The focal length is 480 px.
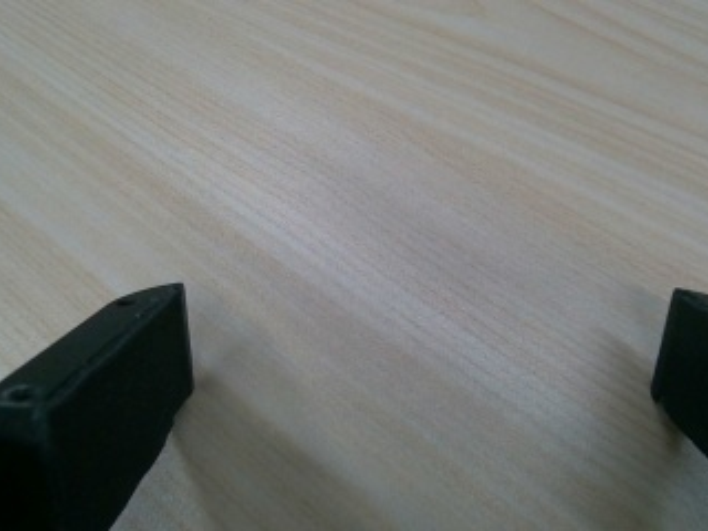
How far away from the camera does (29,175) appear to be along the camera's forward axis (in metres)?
0.13

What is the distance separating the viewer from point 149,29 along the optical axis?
0.492 feet

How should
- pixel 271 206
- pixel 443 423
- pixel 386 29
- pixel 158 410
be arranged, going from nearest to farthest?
pixel 158 410, pixel 443 423, pixel 271 206, pixel 386 29

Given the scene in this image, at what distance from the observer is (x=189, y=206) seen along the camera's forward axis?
120mm

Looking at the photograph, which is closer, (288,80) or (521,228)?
(521,228)

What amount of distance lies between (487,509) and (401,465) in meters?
0.02

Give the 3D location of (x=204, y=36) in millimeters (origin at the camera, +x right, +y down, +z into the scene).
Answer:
(-45, -70, 148)

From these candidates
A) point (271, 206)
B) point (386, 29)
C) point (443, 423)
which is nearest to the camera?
point (443, 423)

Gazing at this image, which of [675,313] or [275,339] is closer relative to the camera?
[675,313]

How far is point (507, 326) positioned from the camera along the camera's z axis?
0.10m

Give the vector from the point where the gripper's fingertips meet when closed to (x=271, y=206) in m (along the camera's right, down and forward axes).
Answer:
(-0.034, -0.021, 0.008)

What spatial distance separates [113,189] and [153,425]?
0.245 ft

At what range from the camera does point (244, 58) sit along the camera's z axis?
0.14 m

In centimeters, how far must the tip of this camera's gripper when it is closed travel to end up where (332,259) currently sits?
2.0

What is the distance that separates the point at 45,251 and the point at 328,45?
0.10 m

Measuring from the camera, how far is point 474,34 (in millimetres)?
145

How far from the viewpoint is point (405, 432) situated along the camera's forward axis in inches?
3.75

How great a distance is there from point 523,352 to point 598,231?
3.7cm

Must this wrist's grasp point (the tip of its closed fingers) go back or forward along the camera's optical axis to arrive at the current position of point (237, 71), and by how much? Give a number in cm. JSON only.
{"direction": "forward", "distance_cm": 2.9}

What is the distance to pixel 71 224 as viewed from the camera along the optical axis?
12.0cm

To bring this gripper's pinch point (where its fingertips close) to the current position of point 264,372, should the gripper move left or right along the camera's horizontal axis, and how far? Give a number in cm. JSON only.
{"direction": "left", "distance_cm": 3.2}

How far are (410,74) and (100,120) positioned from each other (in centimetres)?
8.7

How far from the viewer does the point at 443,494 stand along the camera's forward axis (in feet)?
0.29

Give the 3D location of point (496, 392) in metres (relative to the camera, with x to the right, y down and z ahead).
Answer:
(0.029, 0.026, 0.098)

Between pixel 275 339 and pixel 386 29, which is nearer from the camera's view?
pixel 275 339

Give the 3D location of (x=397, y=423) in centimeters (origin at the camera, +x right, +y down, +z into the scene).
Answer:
(0.9, 3.2, 9.6)

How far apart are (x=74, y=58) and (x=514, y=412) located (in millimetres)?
155
